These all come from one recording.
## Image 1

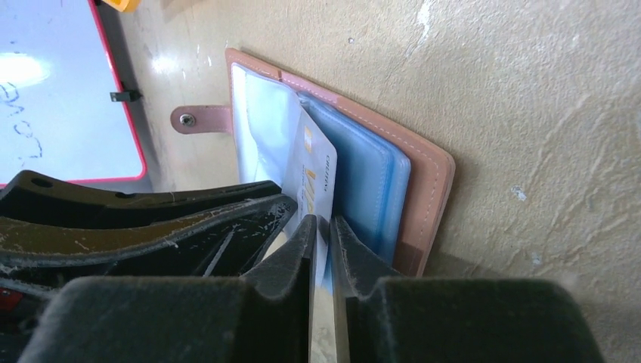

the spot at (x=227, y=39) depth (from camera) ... 8 inches.
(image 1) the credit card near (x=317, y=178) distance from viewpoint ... 6 inches.
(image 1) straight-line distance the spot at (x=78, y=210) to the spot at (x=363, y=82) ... 5 inches.
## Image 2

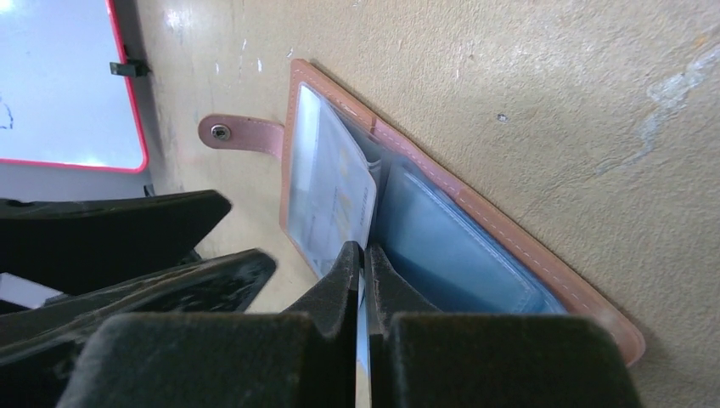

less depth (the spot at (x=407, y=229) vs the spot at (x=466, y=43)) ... The spot at (x=466, y=43).
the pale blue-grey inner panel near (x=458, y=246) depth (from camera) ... 4 inches.
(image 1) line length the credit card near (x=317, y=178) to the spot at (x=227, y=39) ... 5 inches.
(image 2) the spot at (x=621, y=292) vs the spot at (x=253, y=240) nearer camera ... The spot at (x=621, y=292).
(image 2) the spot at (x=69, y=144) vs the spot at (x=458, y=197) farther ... The spot at (x=69, y=144).
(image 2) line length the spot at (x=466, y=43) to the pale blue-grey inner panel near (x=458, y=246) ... 2 inches.
